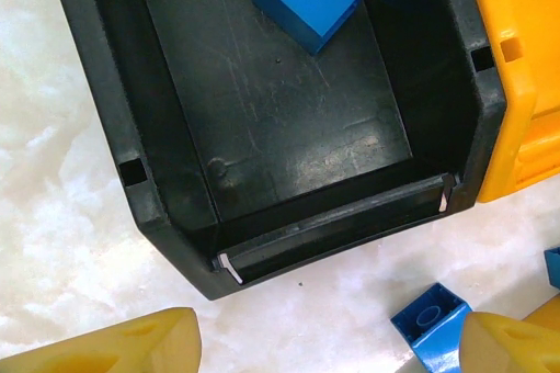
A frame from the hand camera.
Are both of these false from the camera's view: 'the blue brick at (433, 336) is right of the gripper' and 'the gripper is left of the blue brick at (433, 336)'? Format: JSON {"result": "no"}
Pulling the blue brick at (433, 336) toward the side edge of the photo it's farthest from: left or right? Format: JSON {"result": "left"}
